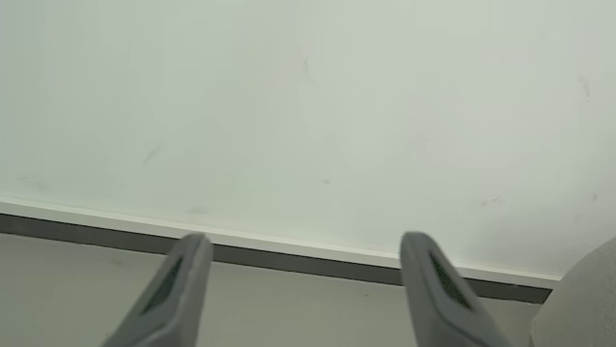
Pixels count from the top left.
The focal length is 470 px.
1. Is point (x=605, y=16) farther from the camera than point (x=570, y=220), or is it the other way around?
Point (x=570, y=220).
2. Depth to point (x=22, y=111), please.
0.690m.
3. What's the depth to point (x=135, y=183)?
0.762m.
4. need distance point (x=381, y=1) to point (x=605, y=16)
0.330m.
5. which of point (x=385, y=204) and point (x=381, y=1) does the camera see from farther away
Point (x=385, y=204).
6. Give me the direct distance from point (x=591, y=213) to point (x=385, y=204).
0.388m.
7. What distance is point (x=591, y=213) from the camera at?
0.867m.
